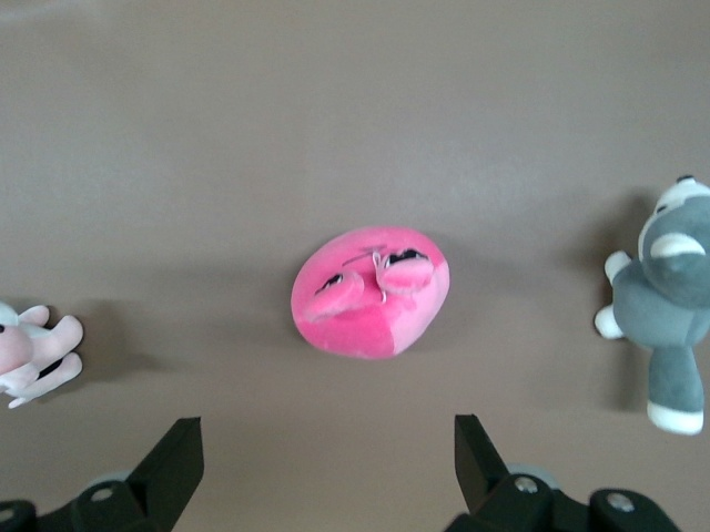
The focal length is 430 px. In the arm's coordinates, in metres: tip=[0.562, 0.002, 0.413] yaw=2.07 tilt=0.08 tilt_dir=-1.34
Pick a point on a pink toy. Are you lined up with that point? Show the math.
Pink toy: at (368, 294)
Where the gripper would land: (366, 303)
Error right in the picture ≈ 0.003 m
Error up in the picture ≈ 0.009 m
Picture right, in the arm's axes = (cos(yaw), sin(yaw)) = (cos(2.07), sin(2.07)) = (-0.479, 0.878)
Picture up, in the arm's axes = (-sin(yaw), cos(yaw)) = (-0.878, -0.479)
Move = error right · picture right + error up · picture up = 0.003 · (-0.479, 0.878) + 0.009 · (-0.878, -0.479) = (-0.009, -0.002) m
New position = tip + move = (0.562, 0.002) + (-0.009, -0.002) = (0.553, 0.000) m
Length of the move = √((-0.009)² + (-0.002)²) = 0.009 m
Lined up (within 0.02 m)? 0.009 < 0.02, so yes
